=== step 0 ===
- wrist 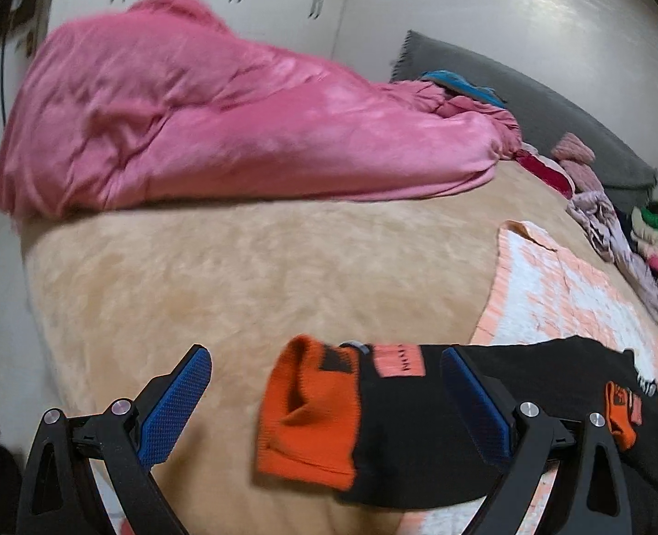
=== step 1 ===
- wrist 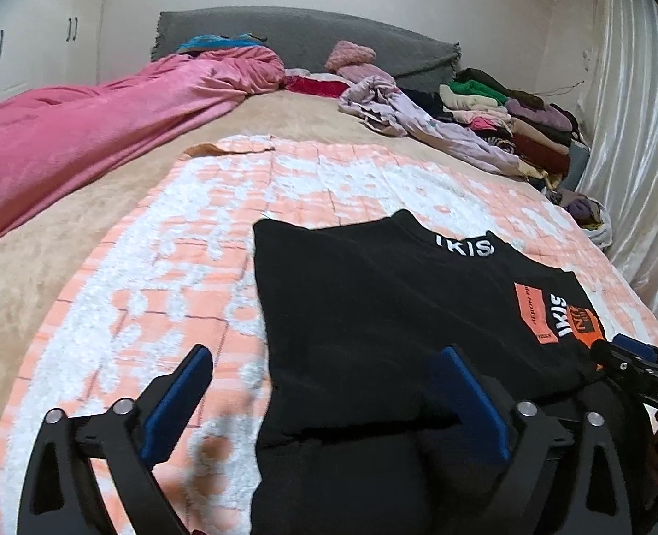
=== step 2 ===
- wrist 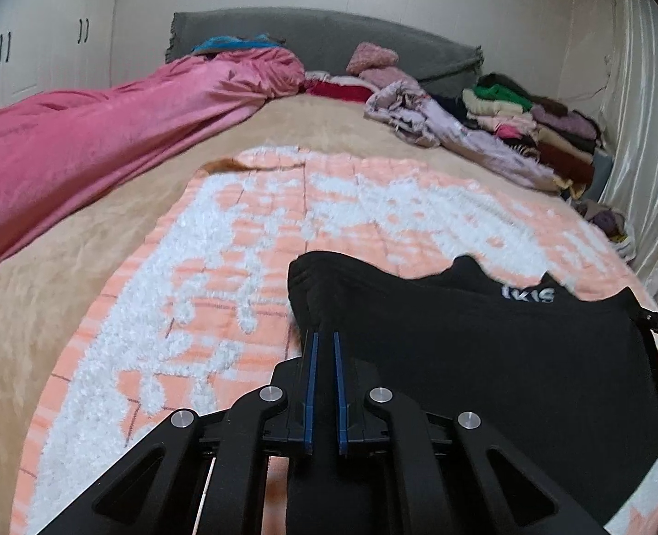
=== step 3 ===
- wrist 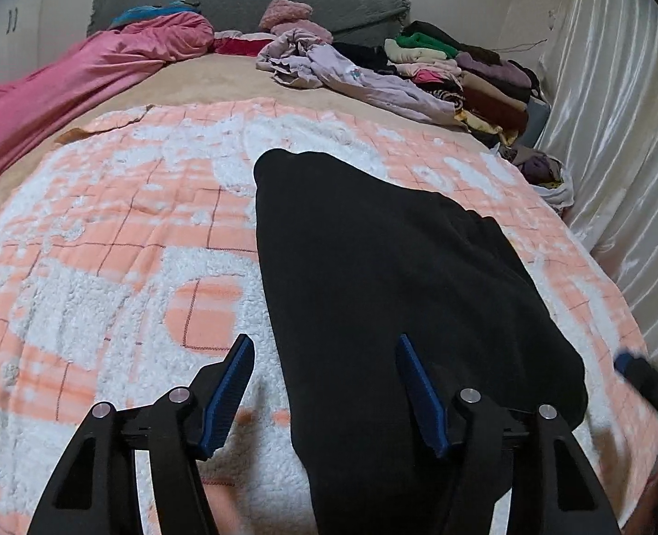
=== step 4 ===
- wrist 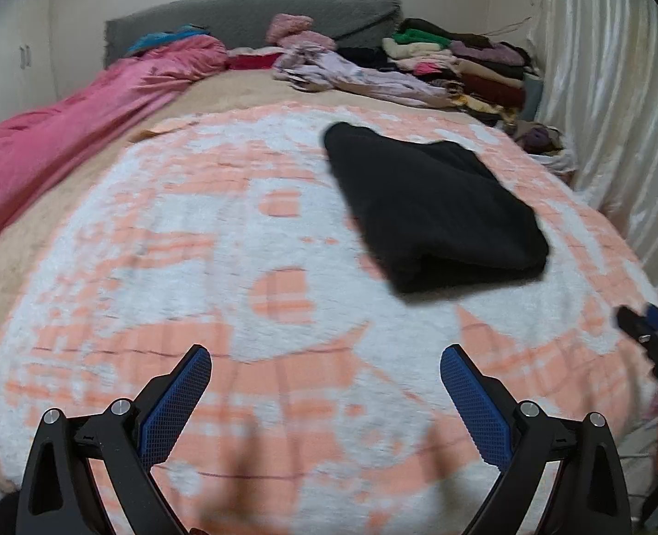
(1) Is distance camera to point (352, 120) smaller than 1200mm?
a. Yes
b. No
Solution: a
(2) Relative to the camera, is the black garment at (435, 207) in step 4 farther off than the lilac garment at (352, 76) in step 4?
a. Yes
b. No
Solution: b
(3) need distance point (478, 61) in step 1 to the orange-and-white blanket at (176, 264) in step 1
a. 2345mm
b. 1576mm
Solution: a
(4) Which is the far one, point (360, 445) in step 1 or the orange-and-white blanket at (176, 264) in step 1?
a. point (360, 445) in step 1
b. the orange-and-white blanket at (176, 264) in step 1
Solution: b
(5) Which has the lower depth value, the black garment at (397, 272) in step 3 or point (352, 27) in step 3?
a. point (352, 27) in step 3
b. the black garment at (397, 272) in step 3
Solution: b
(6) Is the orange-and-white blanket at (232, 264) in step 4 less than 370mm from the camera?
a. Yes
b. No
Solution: a
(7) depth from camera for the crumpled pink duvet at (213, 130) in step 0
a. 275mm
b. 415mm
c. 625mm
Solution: a
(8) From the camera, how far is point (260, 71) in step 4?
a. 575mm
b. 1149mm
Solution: b
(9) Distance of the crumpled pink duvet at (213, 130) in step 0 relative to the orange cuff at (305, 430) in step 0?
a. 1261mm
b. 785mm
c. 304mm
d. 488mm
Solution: c
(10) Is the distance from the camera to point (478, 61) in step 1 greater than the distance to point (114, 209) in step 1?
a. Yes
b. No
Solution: a
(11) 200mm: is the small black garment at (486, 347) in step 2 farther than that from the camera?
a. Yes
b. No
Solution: b
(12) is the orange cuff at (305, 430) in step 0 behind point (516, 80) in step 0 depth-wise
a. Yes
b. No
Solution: b
